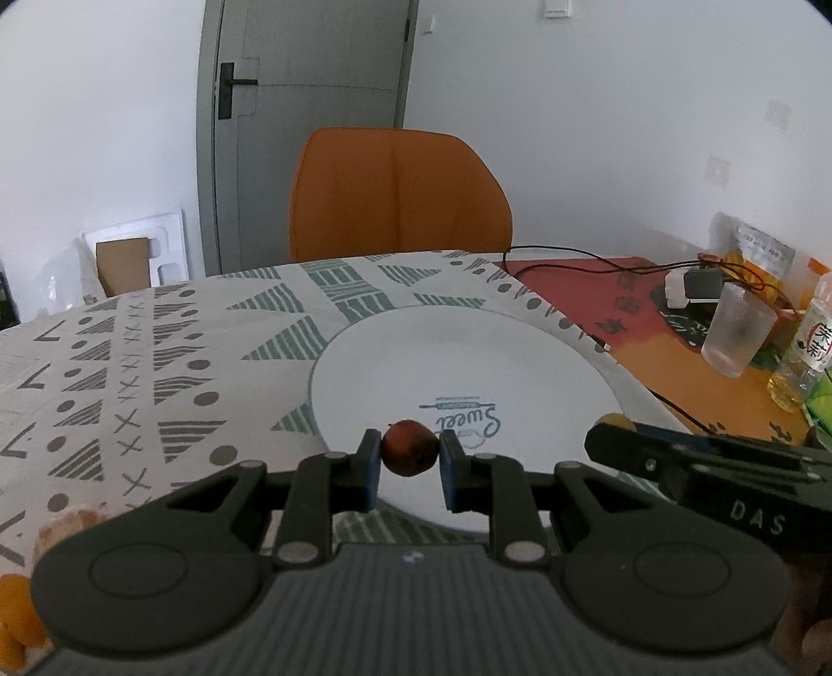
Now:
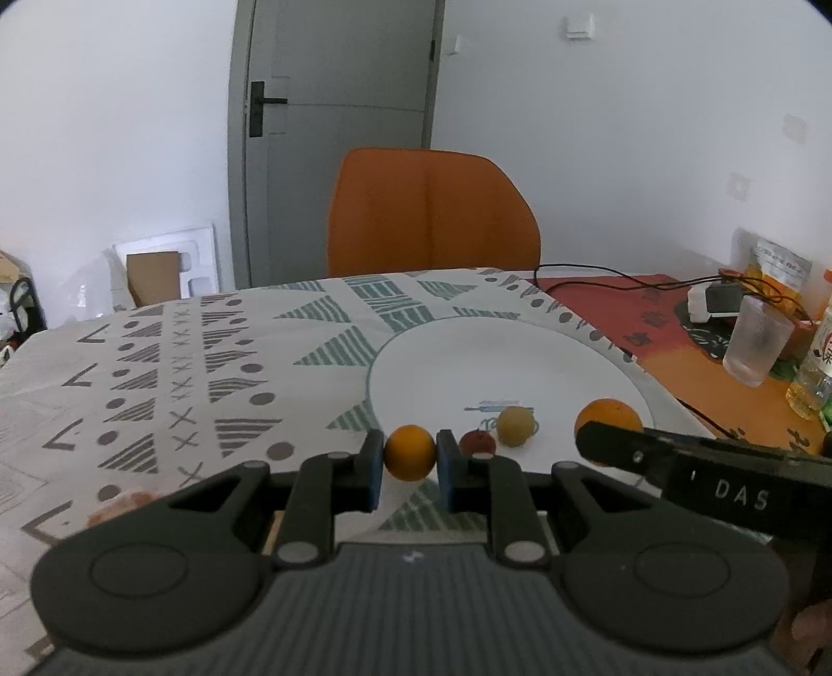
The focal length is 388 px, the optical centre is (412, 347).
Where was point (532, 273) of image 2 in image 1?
[501, 256]
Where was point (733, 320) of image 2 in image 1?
[713, 307]
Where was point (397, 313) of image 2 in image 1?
[354, 301]
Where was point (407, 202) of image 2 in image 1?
[373, 182]
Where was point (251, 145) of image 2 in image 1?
[221, 127]
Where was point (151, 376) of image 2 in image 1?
[101, 375]
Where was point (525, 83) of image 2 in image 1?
[501, 62]
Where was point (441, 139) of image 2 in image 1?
[414, 118]
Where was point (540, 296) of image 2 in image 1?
[508, 280]
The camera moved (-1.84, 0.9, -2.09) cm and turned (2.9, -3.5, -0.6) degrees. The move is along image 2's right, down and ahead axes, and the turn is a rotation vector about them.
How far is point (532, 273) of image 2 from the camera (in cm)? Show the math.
Same point in image 1: (501, 256)
Lens distortion: small
Without the rotation = (501, 256) rotated by (-2.9, 3.5, 0.6) degrees = (526, 276)
Disparity in x = 526 - 532 = -6 px, too small to triangulate
Estimated depth ≈ 59.0 cm
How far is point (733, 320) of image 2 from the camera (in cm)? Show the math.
Same point in image 1: (713, 307)
Lens distortion: too large to triangulate
Estimated depth ≈ 49.1 cm
